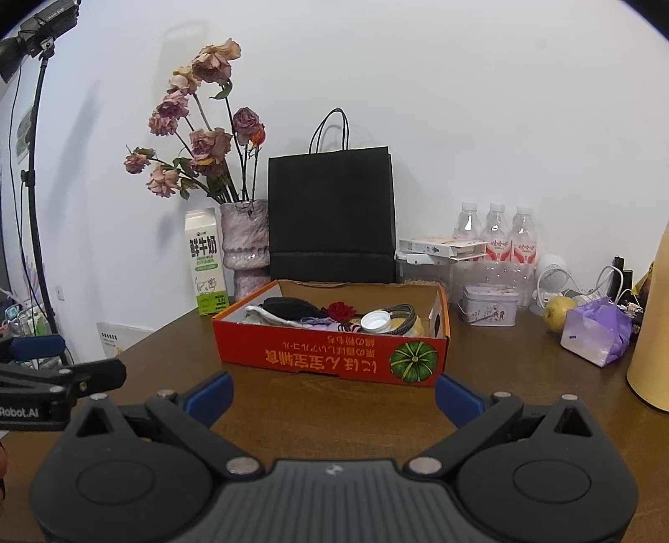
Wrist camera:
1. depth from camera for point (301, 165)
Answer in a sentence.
I'd say 57 cm.
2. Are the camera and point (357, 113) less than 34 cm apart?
no
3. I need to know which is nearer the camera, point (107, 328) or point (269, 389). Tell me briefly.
Point (269, 389), by the look of it.
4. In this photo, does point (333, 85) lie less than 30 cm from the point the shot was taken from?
no
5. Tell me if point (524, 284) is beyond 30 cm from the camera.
yes
